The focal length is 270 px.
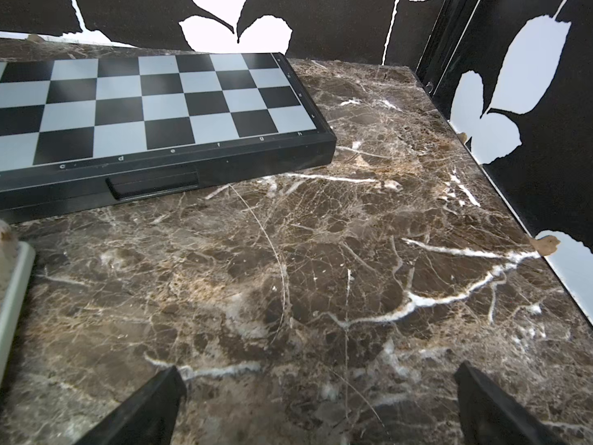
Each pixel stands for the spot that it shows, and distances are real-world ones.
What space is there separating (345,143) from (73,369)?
0.254 metres

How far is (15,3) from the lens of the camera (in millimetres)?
331

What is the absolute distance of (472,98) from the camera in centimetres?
37.0

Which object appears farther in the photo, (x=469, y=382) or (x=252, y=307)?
(x=252, y=307)

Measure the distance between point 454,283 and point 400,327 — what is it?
5.9 centimetres

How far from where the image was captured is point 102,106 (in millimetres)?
218

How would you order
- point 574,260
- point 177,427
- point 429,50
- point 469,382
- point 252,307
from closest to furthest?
1. point 469,382
2. point 177,427
3. point 252,307
4. point 574,260
5. point 429,50

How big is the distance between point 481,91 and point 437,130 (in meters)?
0.114

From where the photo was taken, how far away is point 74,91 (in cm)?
22.4

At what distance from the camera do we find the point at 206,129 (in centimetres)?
21.7

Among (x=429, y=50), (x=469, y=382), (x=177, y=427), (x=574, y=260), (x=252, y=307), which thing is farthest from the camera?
(x=429, y=50)

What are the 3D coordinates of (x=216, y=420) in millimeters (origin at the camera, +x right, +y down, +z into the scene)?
(-39, 91, 137)

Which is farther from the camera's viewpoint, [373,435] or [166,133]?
[166,133]

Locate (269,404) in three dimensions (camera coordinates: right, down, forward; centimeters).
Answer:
(-1.4, 8.8, 14.3)

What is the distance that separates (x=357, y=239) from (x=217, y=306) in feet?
0.358

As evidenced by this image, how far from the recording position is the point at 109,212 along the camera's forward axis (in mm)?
200

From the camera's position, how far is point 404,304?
0.600ft

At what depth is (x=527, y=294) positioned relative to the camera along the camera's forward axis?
0.198 m

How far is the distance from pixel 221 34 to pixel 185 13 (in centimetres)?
4.5

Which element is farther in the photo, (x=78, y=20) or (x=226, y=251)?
(x=78, y=20)

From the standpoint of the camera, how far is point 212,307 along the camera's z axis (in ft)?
0.555

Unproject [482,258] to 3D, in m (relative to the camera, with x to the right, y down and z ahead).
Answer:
(0.152, 0.027, 0.213)

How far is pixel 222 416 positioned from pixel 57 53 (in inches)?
14.66
